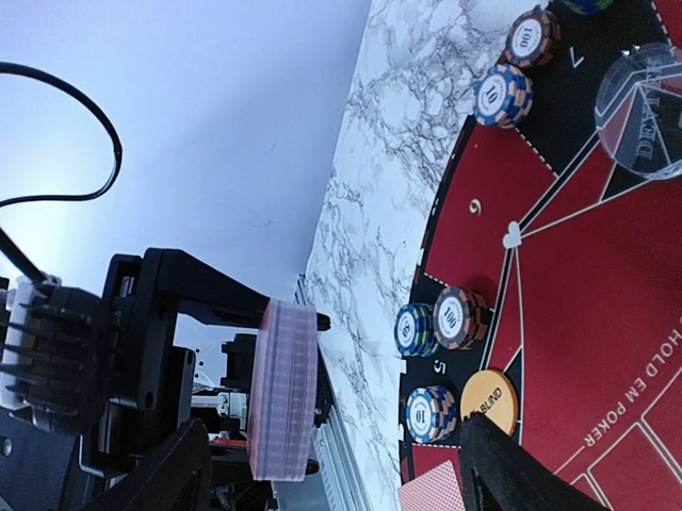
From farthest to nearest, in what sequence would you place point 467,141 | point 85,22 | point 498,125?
1. point 85,22
2. point 467,141
3. point 498,125

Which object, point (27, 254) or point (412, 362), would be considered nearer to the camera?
point (412, 362)

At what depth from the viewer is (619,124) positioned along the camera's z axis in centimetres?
12.2

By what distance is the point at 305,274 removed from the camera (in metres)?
0.744

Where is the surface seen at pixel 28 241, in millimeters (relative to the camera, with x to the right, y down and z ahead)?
(-633, -24, 584)

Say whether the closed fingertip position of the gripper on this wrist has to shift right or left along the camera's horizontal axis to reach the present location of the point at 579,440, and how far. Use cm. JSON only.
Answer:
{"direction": "right", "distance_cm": 11.3}

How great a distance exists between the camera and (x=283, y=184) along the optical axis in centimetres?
64.7

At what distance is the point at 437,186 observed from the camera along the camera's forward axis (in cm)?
28.9

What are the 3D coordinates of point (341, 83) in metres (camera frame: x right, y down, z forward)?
(0.015, -0.284, 0.574)

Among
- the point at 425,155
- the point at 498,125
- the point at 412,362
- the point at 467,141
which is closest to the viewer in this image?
the point at 498,125

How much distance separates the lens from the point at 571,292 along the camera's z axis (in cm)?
15.2

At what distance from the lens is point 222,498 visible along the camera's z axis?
2.520m

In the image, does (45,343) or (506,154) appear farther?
(506,154)

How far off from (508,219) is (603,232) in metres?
0.069

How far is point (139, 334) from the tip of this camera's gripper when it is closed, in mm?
92

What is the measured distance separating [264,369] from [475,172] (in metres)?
0.195

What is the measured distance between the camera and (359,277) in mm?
428

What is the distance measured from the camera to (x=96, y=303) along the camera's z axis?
73 millimetres

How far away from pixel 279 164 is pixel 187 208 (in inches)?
7.39

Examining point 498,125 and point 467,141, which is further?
point 467,141

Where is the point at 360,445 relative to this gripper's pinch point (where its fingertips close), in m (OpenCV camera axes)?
(0.029, 0.156, 0.265)

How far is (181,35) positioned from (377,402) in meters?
0.590

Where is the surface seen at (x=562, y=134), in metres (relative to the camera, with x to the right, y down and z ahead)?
(0.123, -0.063, 0.163)

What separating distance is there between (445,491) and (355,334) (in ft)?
0.747

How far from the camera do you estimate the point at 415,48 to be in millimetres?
343

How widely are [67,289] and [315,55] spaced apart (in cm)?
57.9

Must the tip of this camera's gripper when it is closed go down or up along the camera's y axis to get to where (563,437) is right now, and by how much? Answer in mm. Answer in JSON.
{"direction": "down", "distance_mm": 37}
